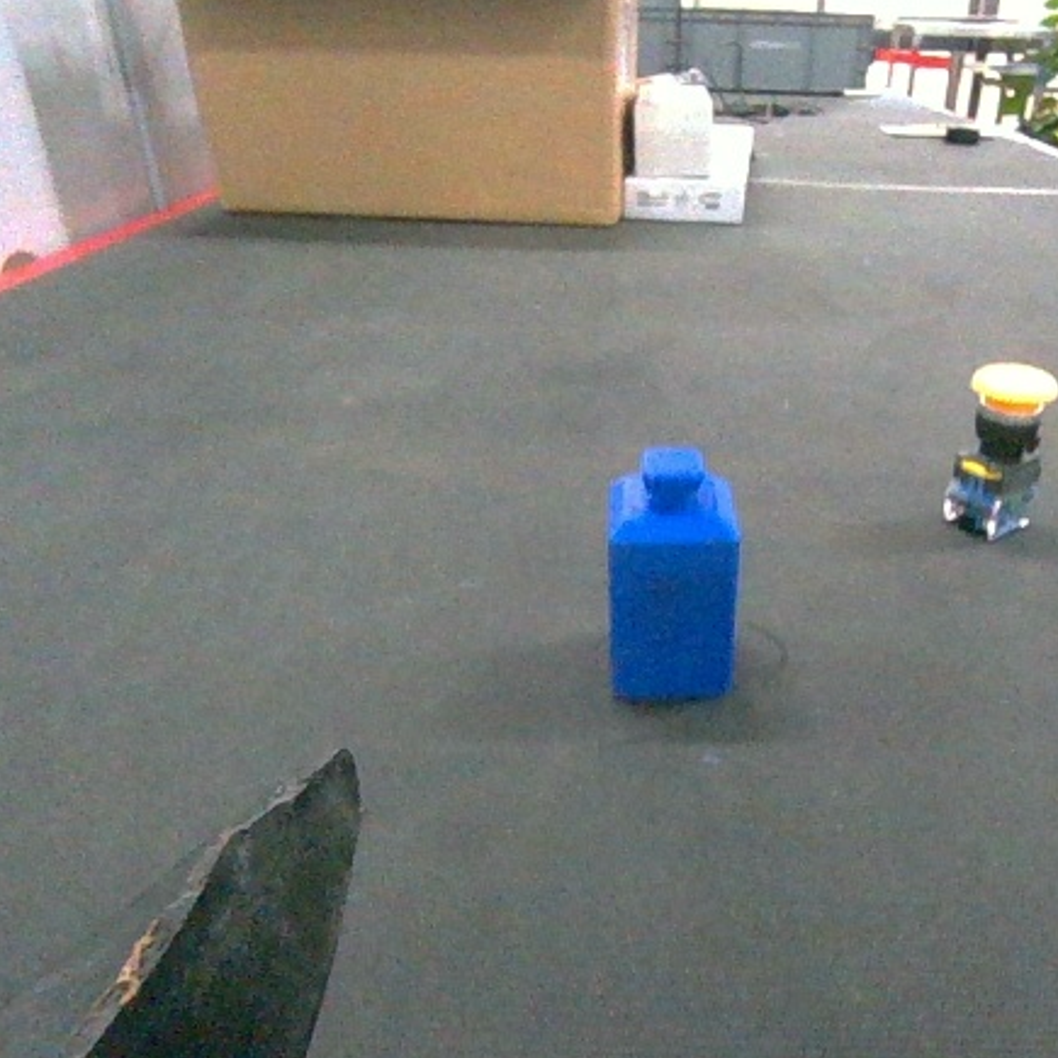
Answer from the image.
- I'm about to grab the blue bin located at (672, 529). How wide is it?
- 4.6cm
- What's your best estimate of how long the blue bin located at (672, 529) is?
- 9.6cm
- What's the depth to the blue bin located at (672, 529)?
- 35.0cm
